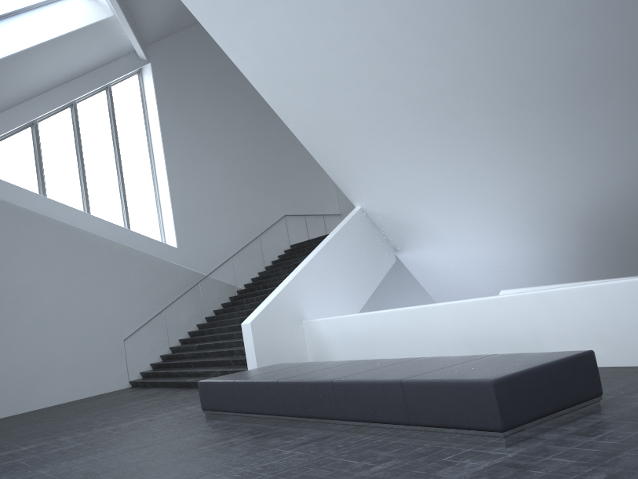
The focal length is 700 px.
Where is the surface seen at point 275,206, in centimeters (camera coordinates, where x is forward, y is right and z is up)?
(2475, -154, 116)

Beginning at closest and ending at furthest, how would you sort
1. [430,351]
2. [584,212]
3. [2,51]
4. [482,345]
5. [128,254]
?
[482,345] < [430,351] < [584,212] < [2,51] < [128,254]

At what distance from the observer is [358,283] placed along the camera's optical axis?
17.5 meters

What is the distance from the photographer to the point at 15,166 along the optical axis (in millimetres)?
17936

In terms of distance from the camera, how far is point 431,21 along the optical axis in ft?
34.2

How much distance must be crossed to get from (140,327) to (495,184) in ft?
35.2

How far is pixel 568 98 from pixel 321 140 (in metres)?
6.78

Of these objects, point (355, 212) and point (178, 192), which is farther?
point (178, 192)

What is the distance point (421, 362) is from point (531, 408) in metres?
2.07

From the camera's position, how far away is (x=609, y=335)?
9.18 meters

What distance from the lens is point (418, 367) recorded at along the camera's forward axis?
7.64 m

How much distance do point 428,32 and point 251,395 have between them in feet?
19.7

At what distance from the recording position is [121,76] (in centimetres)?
2042

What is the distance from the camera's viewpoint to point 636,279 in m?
8.82

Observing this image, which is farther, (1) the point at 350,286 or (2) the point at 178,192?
(2) the point at 178,192

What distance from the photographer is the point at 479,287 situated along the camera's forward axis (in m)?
19.1

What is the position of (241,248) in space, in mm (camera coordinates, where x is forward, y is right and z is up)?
(23026, -2577, -297)

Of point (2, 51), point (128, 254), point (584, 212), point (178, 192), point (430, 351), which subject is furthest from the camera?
point (178, 192)

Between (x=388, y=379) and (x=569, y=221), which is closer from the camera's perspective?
(x=388, y=379)

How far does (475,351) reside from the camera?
1107 cm

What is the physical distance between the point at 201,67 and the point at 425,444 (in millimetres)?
18939

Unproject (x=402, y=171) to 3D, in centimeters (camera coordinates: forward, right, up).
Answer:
(1534, 185, 150)

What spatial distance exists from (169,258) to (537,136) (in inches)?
485
